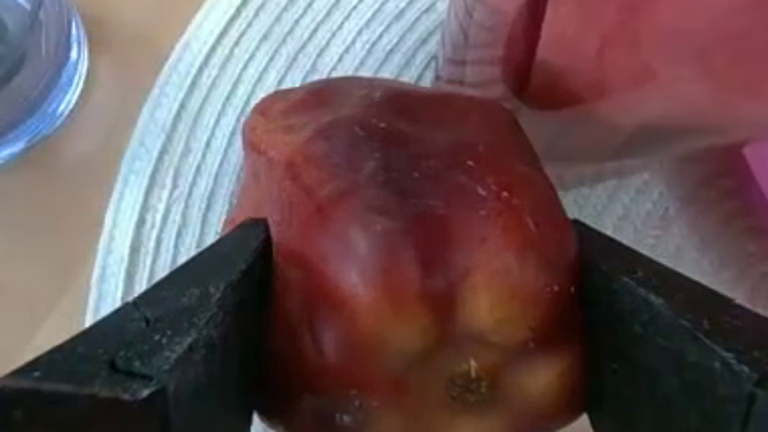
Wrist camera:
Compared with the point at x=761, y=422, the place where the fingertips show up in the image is higher.
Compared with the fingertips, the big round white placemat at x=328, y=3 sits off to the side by 1.8 centimetres to the left.
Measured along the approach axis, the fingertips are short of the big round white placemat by 9.7 centimetres.
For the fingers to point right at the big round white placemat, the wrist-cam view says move up.
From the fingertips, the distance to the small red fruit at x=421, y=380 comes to 3.3 centimetres.
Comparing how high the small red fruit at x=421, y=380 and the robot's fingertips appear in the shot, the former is lower.
